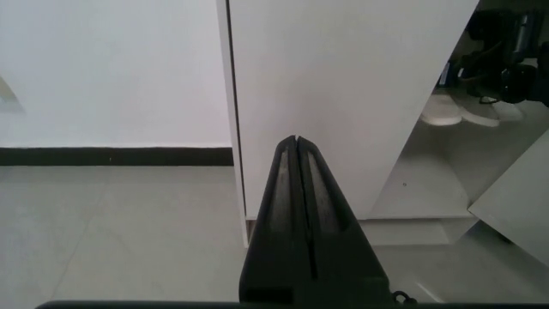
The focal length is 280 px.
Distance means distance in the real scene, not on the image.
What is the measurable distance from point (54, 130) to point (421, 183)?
723 millimetres

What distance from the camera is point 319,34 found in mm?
226

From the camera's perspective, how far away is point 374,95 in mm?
270

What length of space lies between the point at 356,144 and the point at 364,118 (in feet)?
0.122

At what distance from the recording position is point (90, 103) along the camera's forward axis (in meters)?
0.515

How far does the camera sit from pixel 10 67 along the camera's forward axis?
46.3 cm

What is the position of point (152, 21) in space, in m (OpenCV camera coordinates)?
(-0.185, -0.210, 0.418)

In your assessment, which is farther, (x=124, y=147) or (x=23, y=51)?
(x=124, y=147)

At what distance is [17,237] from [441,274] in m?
0.805

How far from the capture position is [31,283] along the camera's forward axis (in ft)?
1.555

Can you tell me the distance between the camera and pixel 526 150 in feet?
1.212

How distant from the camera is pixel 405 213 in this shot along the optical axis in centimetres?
46.3

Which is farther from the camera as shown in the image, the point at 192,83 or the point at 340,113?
the point at 192,83

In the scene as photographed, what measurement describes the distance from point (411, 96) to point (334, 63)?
89mm

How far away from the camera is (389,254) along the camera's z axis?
530 millimetres

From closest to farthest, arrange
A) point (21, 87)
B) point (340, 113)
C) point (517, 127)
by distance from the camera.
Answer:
point (340, 113) < point (517, 127) < point (21, 87)

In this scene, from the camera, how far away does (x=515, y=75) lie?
27.7 cm

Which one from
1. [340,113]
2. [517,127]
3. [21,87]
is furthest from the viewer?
[21,87]

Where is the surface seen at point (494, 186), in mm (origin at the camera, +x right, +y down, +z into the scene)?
(340, 43, 420)

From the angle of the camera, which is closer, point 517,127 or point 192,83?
point 517,127

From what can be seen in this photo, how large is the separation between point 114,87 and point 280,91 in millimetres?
378

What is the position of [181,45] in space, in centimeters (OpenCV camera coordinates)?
(-14.9, -18.2, 44.4)

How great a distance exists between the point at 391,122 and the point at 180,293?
0.430 metres
